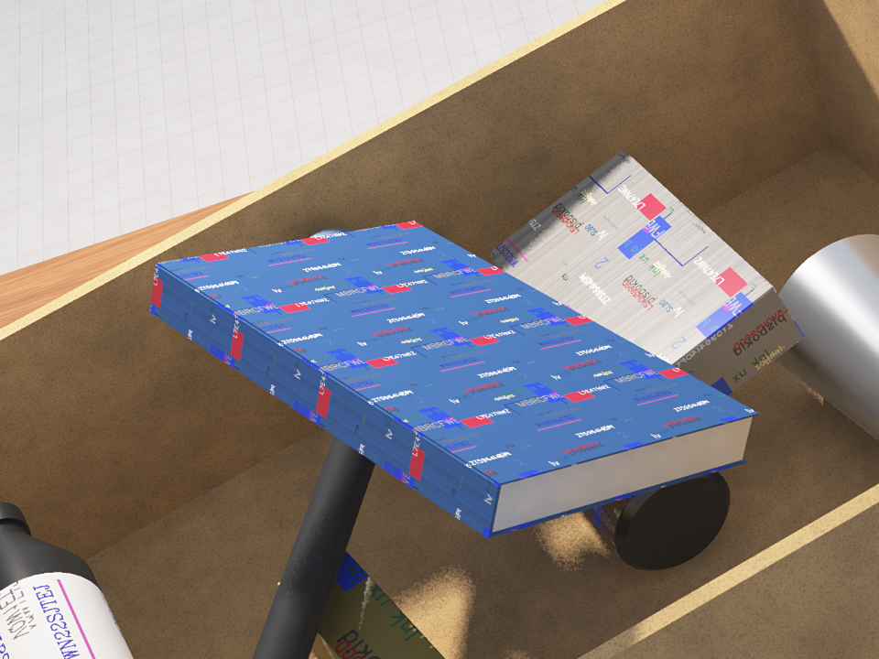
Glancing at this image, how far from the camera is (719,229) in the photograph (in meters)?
1.370

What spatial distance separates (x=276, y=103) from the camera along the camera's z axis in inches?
124.54

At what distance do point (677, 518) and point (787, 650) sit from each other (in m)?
0.179

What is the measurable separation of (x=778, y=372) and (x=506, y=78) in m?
0.219

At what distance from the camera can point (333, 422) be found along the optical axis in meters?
1.037

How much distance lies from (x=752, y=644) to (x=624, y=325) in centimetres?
22.7

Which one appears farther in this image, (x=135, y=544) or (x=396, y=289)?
(x=135, y=544)

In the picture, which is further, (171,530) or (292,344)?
(171,530)

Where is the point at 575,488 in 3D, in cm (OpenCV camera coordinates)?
(5.9, 6.9, 100.4)

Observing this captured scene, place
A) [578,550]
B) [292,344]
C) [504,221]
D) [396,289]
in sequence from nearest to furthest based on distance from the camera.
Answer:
[292,344], [396,289], [578,550], [504,221]

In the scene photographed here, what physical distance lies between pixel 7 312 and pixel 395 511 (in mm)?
369

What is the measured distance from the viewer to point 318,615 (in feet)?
3.633

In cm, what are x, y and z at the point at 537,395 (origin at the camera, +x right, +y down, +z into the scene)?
(4.4, 3.0, 105.0)

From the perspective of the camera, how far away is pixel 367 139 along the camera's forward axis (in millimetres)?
1254

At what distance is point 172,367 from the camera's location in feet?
4.212

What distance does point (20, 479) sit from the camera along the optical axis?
50.52 inches

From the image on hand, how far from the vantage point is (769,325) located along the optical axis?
1.135 meters
